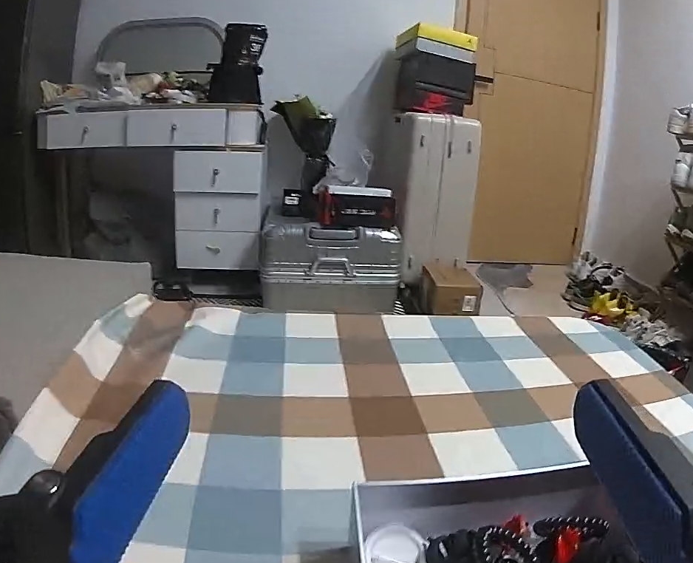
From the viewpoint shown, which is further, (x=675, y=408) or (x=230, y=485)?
(x=675, y=408)

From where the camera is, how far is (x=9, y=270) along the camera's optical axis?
531mm

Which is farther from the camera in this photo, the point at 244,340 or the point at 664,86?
the point at 664,86

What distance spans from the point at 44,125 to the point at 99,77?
0.350 m

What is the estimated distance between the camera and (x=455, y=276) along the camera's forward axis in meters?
1.605

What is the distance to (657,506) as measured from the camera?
0.200 feet

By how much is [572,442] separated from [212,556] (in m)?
0.321

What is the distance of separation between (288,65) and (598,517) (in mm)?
2069

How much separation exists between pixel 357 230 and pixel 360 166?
410mm

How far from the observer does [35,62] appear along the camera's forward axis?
1.389 metres

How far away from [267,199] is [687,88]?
6.518 feet

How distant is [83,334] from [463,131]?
4.984ft

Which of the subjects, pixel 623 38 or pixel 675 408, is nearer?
pixel 675 408

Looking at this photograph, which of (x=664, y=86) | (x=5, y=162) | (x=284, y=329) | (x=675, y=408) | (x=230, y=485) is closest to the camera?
(x=230, y=485)

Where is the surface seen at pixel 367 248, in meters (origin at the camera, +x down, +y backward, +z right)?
(-0.108, -1.505, 0.069)

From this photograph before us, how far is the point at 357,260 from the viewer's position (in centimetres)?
151.5

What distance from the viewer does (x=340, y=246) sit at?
1495mm

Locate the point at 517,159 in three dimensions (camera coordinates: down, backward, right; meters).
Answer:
(-0.633, -2.188, 0.885)

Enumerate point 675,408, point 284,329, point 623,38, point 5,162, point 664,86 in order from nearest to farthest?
point 675,408 → point 284,329 → point 5,162 → point 664,86 → point 623,38

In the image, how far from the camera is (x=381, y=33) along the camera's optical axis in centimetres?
190.1

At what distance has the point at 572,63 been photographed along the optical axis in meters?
2.024

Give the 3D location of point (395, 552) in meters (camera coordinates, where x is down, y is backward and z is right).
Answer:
(0.177, -0.258, 0.029)

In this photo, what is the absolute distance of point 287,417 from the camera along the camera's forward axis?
1.310ft
